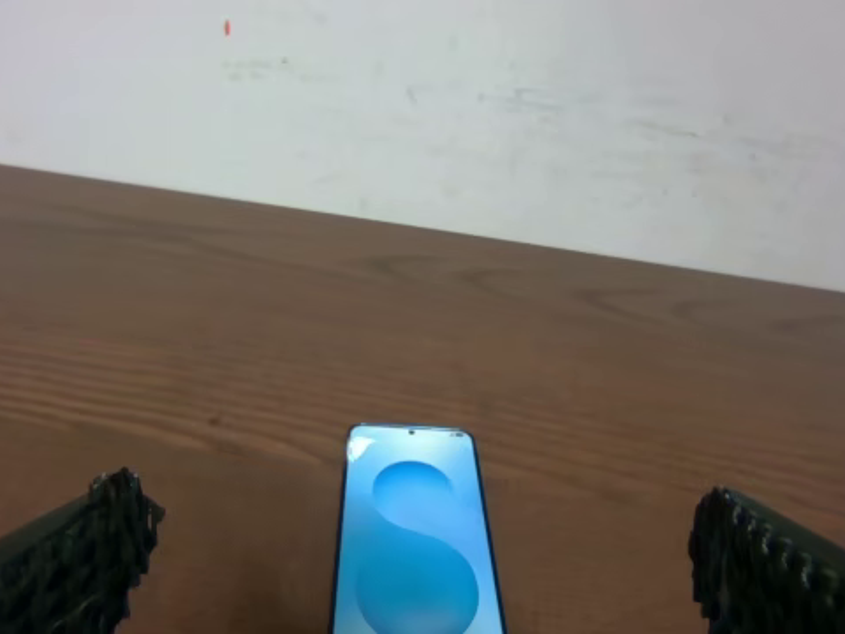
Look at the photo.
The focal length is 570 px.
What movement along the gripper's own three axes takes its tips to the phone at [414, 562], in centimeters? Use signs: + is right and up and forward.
[-0.3, -14.7, +11.8]

